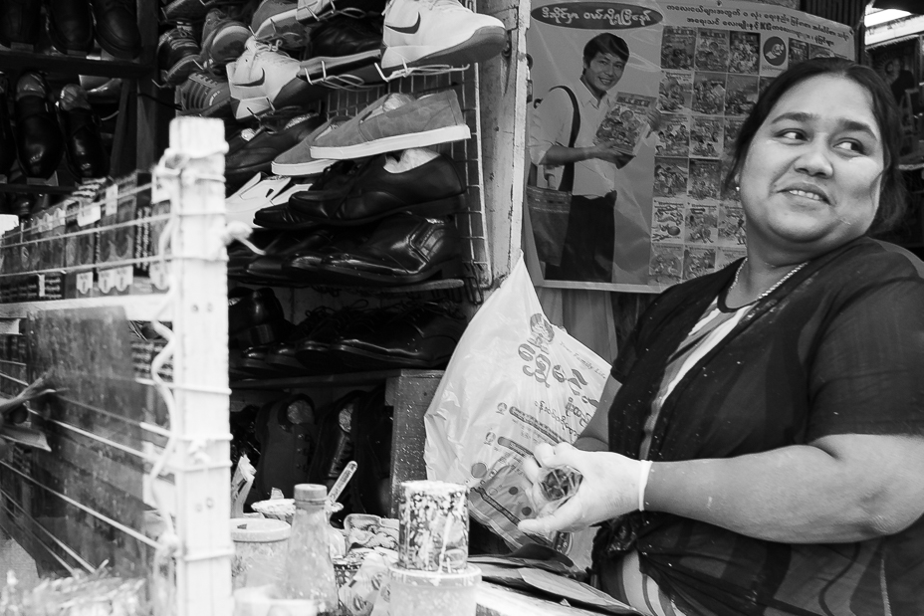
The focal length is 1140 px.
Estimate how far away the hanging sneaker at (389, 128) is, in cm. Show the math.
Opposite edges: (313, 139), (462, 112)
True span across the line of sight ~ 34.6 cm
Span in pixels = sqrt((462 - 313)**2 + (139 - 112)**2) = 151 px
Distance = focal length * true span / span in pixels = 1140 * 34.6 / 151 = 261.2 cm
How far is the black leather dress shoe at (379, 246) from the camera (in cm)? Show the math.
Opposite edges: (300, 271), (453, 221)
True span across the line of sight ~ 36.0 cm
Span in pixels = sqrt((453 - 300)**2 + (271 - 221)**2) = 161 px
Distance = focal length * true span / span in pixels = 1140 * 36.0 / 161 = 254.9 cm
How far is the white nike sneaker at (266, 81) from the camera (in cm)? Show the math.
Opposite edges: (284, 52), (235, 117)
True span across the line of sight ~ 23.4 cm
Span in pixels = sqrt((284 - 235)**2 + (117 - 52)**2) = 81 px
Distance = focal length * true span / span in pixels = 1140 * 23.4 / 81 = 329.3 cm
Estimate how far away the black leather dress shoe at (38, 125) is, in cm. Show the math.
Opposite edges: (29, 71), (45, 180)
True span across the line of sight ~ 38.7 cm
Span in pixels = sqrt((45 - 29)**2 + (180 - 71)**2) = 110 px
Distance = focal length * true span / span in pixels = 1140 * 38.7 / 110 = 401.1 cm
